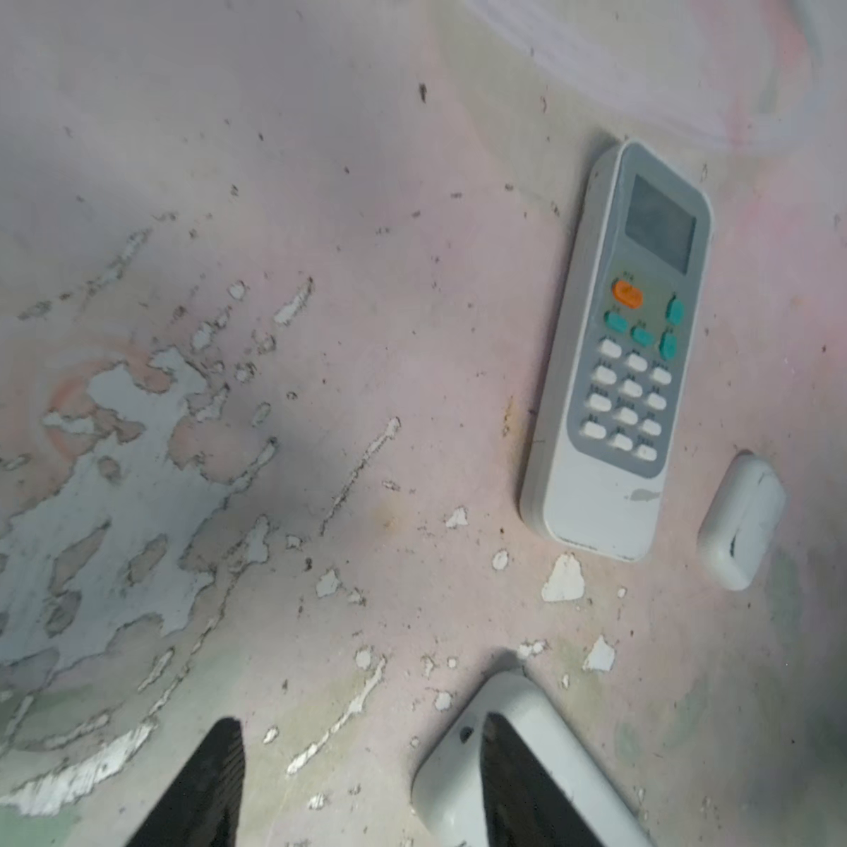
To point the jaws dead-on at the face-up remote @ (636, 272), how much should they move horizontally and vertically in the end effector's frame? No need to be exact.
You'd move 10 cm right and 7 cm up.
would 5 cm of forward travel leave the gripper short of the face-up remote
Yes
